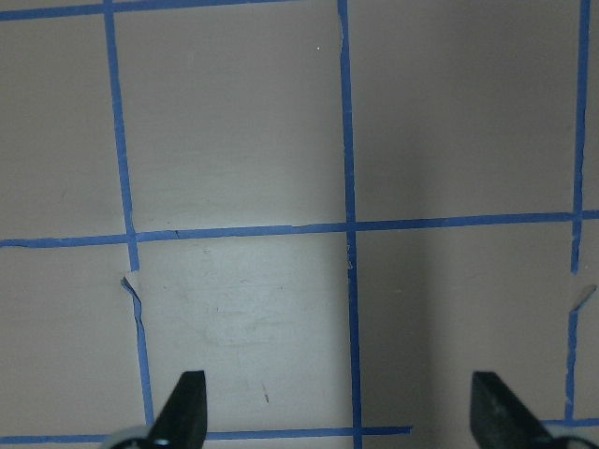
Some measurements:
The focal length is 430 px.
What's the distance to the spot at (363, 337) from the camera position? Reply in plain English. In camera coordinates, the spot at (363, 337) has a depth of 486 mm.
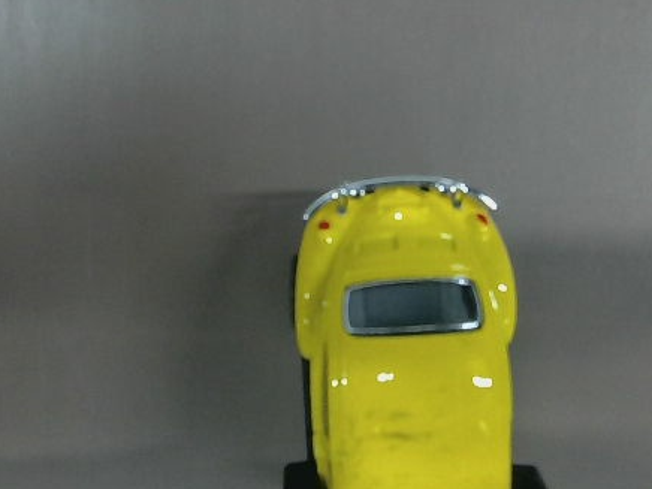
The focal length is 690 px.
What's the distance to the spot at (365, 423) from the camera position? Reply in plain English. In camera coordinates, the spot at (365, 423) has a depth of 130 mm.
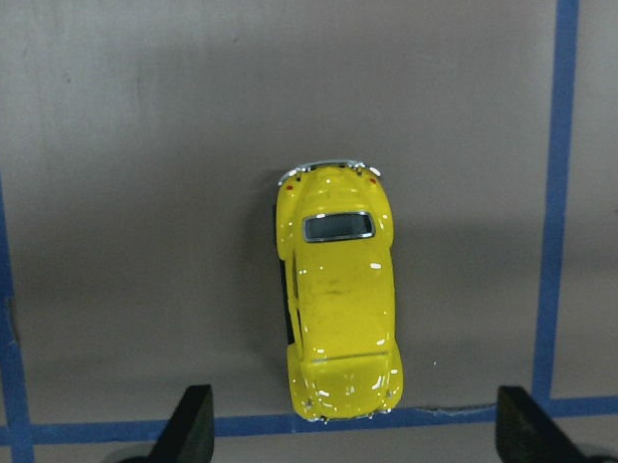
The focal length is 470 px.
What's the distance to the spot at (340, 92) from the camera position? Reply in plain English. In camera coordinates, the spot at (340, 92) has a depth of 192 mm.
